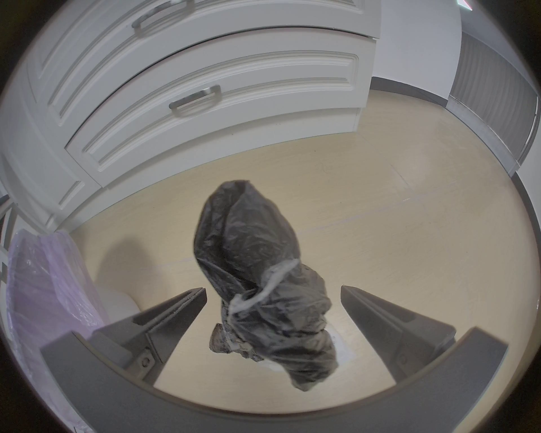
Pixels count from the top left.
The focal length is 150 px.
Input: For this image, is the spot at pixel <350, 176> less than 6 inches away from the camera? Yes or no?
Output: No
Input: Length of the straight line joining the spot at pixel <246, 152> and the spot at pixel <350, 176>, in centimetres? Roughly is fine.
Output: The distance is about 26 centimetres.
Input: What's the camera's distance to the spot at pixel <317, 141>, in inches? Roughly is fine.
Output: That's 14 inches.
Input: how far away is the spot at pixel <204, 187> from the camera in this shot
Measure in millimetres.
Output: Its depth is about 317 millimetres.
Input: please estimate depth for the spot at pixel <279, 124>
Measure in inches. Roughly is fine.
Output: Maybe 12 inches.
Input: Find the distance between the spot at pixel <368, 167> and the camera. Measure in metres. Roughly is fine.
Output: 0.29 metres or so.
